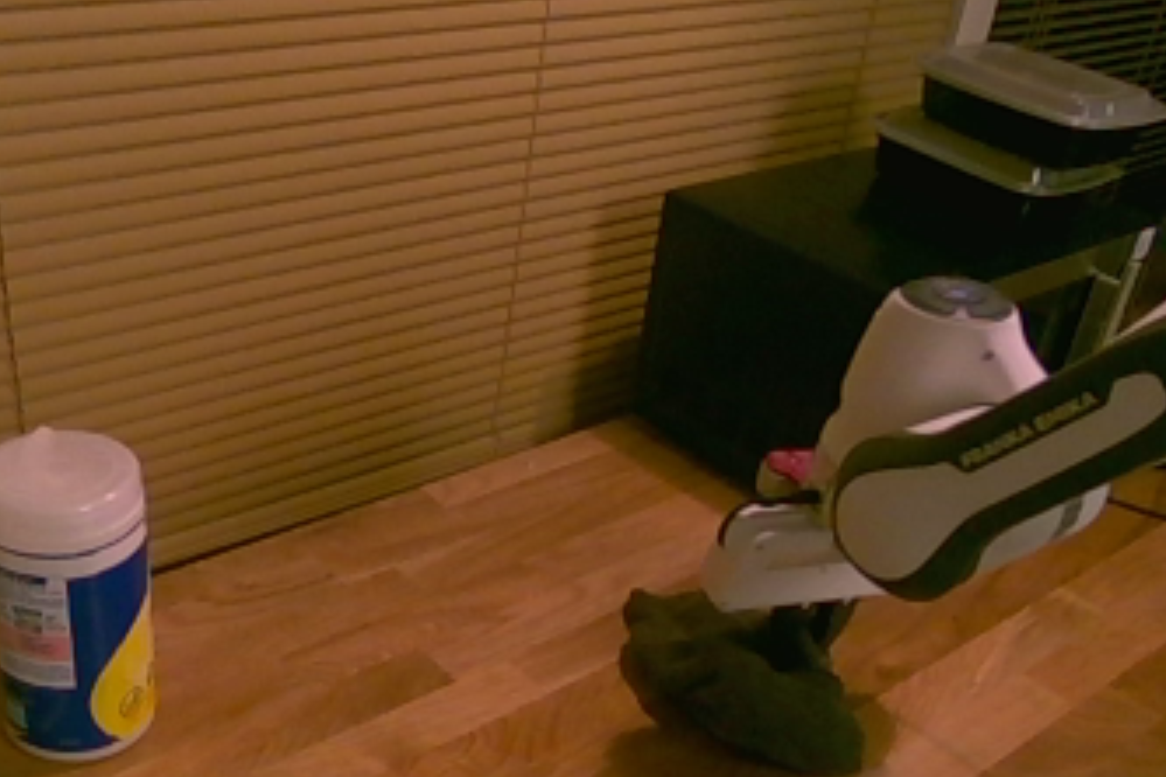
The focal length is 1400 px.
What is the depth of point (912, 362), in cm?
83.8
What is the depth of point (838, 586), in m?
0.988
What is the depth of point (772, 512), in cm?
93.8
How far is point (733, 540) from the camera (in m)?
0.946
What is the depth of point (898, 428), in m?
0.865
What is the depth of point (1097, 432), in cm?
67.8
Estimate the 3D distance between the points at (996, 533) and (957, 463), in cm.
4.2
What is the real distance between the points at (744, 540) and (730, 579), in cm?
3.1
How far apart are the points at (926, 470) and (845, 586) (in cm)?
24.6
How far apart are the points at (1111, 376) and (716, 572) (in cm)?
34.1
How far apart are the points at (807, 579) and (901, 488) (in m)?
0.214
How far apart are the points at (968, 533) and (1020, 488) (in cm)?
4.0
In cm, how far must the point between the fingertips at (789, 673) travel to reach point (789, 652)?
4.3
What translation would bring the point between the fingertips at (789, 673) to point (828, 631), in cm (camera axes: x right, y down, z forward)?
1.8, -3.5, -4.4
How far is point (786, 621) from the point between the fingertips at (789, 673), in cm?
6.3
